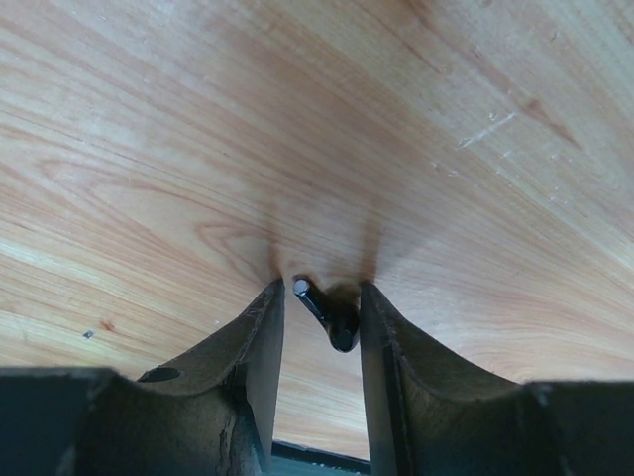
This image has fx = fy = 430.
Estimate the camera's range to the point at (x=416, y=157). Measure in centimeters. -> It's about 10.5 cm away.
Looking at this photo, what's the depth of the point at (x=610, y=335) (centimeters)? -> About 16.9 cm.
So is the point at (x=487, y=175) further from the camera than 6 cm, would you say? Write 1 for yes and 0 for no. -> 1
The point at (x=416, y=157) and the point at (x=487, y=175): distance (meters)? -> 0.020 m
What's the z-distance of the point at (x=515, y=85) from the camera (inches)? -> It's about 3.5 in away.
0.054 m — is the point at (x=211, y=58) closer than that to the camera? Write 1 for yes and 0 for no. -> 0
